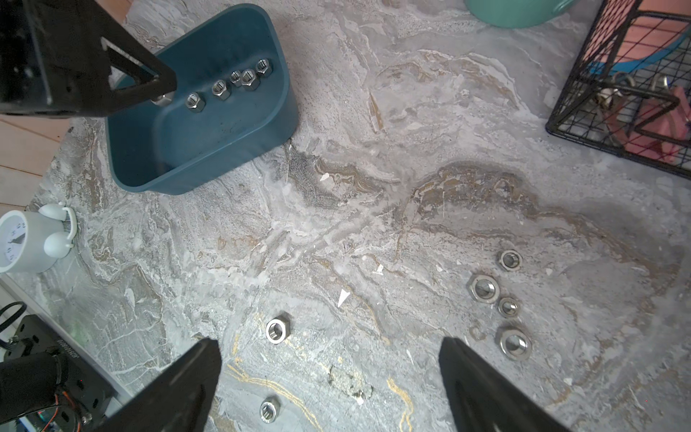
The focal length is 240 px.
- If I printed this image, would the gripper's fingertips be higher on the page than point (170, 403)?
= yes
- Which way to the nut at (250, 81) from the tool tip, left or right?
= left
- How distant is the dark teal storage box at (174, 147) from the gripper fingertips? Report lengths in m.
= 0.382
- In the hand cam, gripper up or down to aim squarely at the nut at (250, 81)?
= up
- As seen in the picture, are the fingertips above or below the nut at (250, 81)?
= below
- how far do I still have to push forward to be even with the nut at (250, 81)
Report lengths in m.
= 0.312
